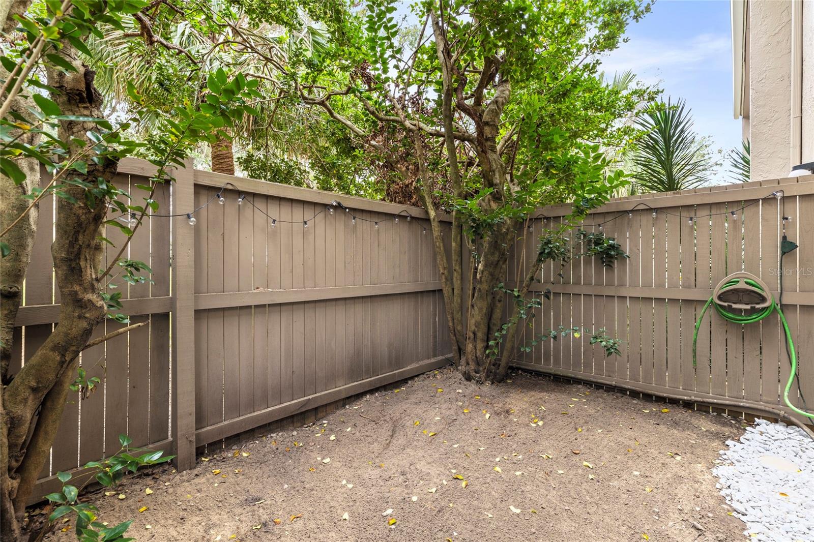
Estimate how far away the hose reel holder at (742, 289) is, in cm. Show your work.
Endpoints: (711, 297), (773, 297)
Actual span ≈ 38.7 cm
Span in the image = 773 − 711 = 62 px
Focal length ≈ 400 px
Depth = focal length × actual span / span in the image = 400 × 38.7 / 62 = 249.7 cm
